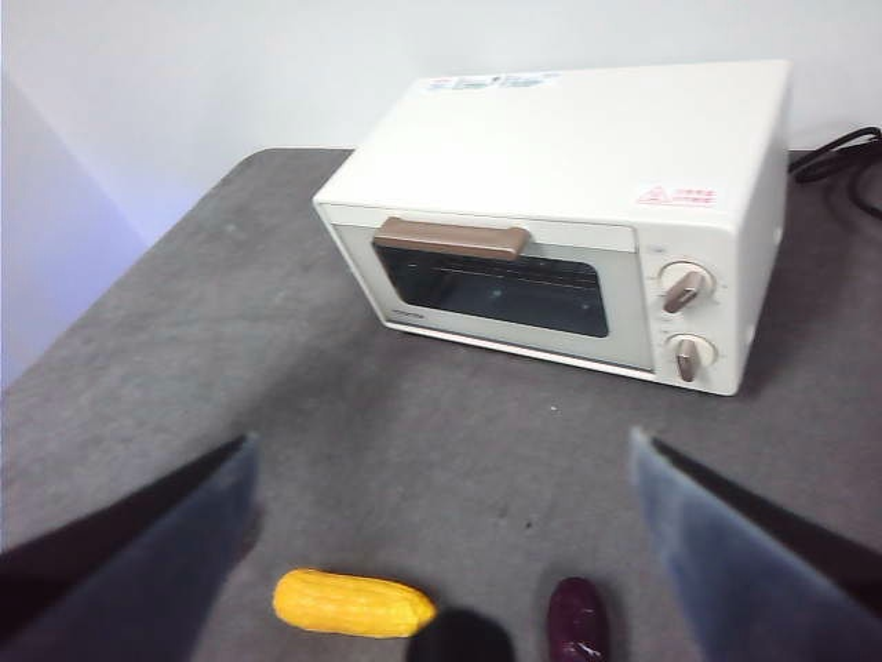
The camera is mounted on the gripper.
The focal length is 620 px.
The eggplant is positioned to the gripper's right.
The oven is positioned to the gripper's right.
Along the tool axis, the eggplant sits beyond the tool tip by 201 millimetres.
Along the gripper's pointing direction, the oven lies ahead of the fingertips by 325 millimetres.
